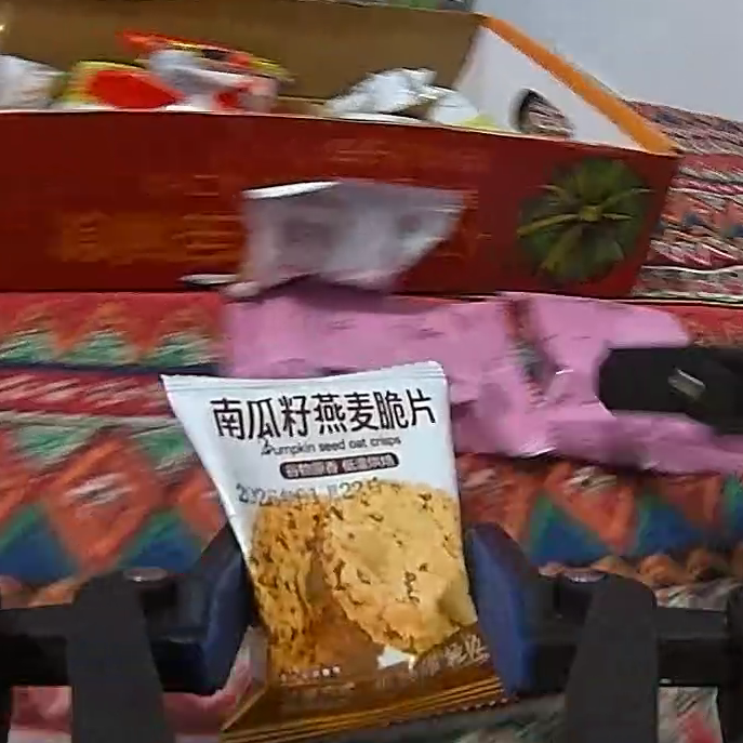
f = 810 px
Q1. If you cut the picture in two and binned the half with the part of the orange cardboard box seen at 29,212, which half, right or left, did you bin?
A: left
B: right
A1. A

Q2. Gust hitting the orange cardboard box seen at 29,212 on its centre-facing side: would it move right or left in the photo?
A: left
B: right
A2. A

